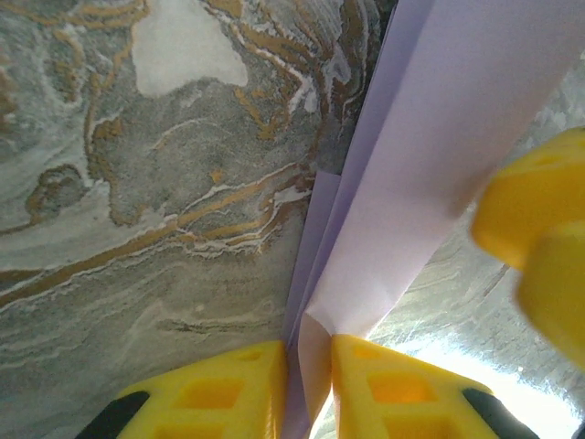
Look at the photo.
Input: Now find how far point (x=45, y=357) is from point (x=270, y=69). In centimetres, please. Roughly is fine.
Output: Approx. 7 centimetres.
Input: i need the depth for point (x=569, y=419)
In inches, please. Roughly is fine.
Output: Approx. 10 inches.
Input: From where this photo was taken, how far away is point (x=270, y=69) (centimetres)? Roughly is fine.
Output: Approx. 8 centimetres.
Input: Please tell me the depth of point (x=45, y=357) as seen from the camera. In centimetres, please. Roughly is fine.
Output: Approx. 6 centimetres.
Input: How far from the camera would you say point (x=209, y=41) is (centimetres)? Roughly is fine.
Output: Approx. 7 centimetres.
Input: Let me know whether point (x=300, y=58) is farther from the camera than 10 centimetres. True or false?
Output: False.
